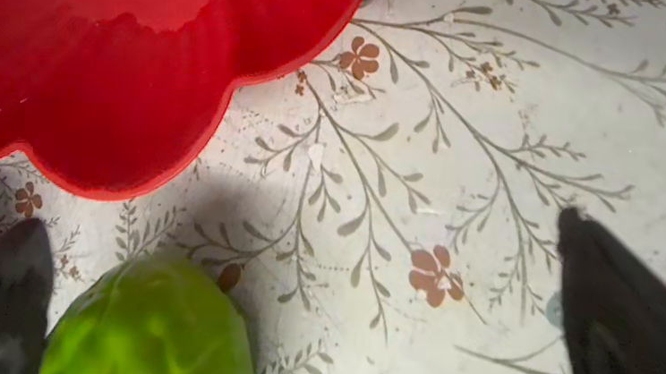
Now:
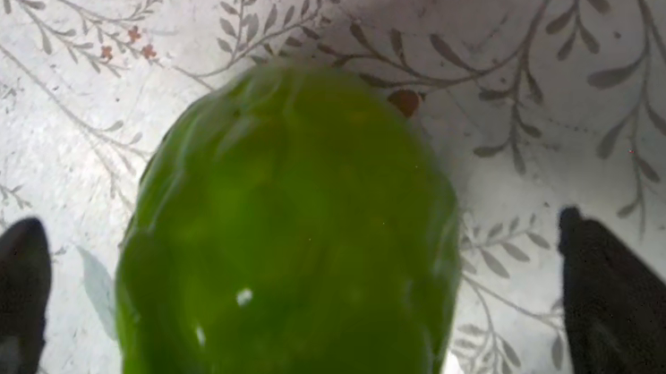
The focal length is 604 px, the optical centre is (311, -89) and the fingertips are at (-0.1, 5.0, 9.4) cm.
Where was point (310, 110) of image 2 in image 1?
[127, 284]
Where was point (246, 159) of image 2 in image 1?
[82, 321]
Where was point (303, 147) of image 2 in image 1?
[113, 308]
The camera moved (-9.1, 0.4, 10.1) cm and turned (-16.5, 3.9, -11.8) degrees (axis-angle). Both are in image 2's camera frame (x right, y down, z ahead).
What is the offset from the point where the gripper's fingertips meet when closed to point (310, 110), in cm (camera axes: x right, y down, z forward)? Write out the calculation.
Same point in image 1: (127, 284)
Lens distortion: small
Corrected for the turn = (127, 284) rotated by (16.5, -3.9, 11.8) degrees = (55, 39)
Shift in x = 55 − 310 = -255 px
Pixels from centre = 55 − 311 = -256 px
Depth = (focal length × move right − pixels from centre × move ahead) / shift = (604 × (-9.1) − (-256) × 10.1) / (-255) = (-5496.4 − (-2585.6)) / (-255) = -2910.8 / (-255) = 11.4 cm
Right of the camera ≈ 0.0 cm
Down from the camera ≈ 3.5 cm
Offset = (right, down, depth) − fingertips = (0.0, 3.5, 11.4) − (-0.1, 5.0, 9.4) = (0.1, -1.5, 2.0) cm
Between the fingers? no
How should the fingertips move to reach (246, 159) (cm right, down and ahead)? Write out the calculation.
Same point in image 1: (82, 321)
Lens distortion: small
Corrected for the turn = (82, 321) rotated by (16.5, -3.9, 11.8) degrees = (10, 61)
Shift in x = 10 − 246 = -236 px
Pixels from centre = 10 − 311 = -301 px
Depth = (focal length × move right − pixels from centre × move ahead) / shift = (604 × (-9.1) − (-301) × 10.1) / (-236) = (-5496.4 − (-3040.1)) / (-236) = -2456.3 / (-236) = 10.4 cm
Right of the camera ≈ -1.1 cm
Down from the camera ≈ 4.0 cm
Offset = (right, down, depth) − fingertips = (-1.1, 4.0, 10.4) − (-0.1, 5.0, 9.4) = (-1.0, -1.0, 1.0) cm
Between the fingers? maybe
